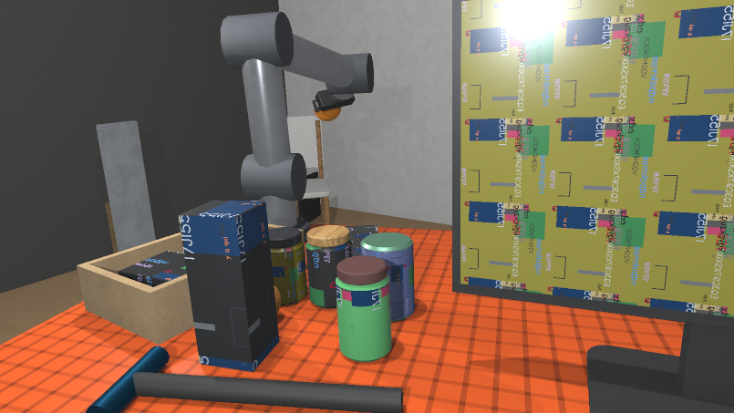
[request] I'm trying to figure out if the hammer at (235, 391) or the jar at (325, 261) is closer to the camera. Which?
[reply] hammer
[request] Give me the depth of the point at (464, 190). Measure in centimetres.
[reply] 49.7
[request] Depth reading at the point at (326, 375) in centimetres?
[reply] 54.5
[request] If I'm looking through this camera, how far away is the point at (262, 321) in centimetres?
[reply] 57.2
